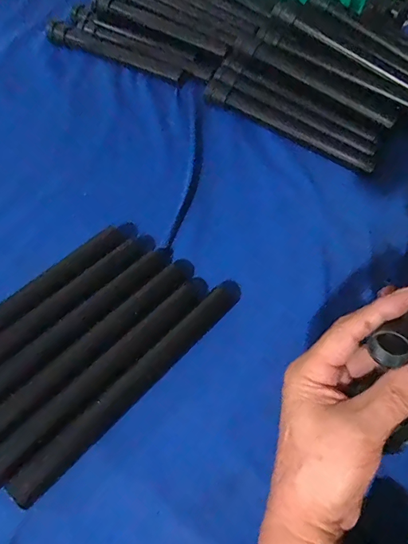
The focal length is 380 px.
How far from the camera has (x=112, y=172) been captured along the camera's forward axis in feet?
1.601

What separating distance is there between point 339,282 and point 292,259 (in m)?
0.052

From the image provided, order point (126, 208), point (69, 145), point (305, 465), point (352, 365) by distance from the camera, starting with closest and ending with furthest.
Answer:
point (305, 465)
point (352, 365)
point (126, 208)
point (69, 145)

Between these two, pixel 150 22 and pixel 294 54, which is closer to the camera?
pixel 294 54

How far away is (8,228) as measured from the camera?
434 millimetres

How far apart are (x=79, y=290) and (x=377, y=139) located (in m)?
0.400

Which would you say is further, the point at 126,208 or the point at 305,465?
the point at 126,208

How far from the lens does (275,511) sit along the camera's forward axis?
22.4 centimetres

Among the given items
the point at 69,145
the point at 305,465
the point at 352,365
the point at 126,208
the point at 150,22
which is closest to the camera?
the point at 305,465

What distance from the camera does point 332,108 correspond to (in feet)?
1.645

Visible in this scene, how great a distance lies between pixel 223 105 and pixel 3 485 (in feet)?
1.601

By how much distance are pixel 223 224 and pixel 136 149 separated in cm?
17.6

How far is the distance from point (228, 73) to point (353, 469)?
0.518 m

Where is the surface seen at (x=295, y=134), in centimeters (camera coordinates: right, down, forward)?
(11.9, -17.9, 49.8)

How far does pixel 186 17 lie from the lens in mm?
611

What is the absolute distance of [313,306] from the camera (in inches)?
14.20

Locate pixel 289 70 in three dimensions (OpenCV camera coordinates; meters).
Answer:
(0.118, -0.279, 0.526)

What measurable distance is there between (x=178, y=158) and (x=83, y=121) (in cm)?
16.4

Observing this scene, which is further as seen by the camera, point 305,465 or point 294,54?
point 294,54

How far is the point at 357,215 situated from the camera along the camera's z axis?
43.5cm

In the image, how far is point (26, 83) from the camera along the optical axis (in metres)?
0.567

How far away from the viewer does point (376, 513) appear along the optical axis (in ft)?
0.871

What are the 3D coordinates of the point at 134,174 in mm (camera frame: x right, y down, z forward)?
(-88, -123, 482)
